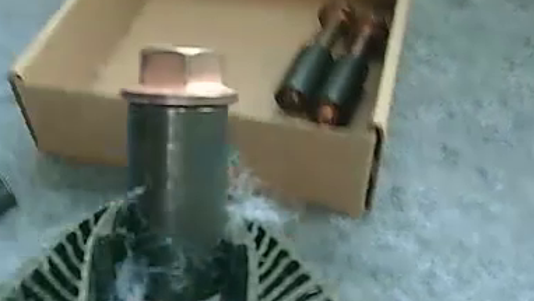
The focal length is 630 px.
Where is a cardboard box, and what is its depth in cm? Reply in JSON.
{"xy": [90, 121], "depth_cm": 26.2}
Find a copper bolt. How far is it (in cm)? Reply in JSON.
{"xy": [183, 73], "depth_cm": 10.7}
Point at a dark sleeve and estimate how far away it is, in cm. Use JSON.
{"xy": [182, 163], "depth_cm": 10.7}
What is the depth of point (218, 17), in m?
0.36
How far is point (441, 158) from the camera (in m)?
0.27
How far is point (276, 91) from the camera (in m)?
0.30
